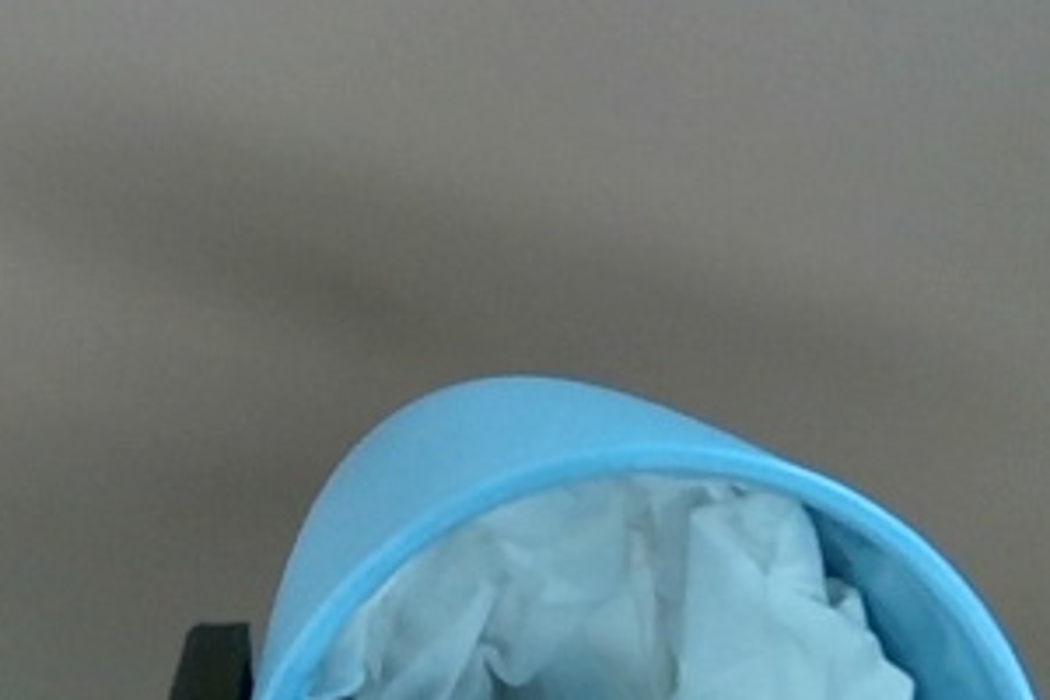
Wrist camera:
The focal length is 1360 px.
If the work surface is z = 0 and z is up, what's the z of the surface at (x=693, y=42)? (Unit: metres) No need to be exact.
About 0.00 m.

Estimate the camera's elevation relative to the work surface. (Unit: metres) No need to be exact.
About 0.43 m.

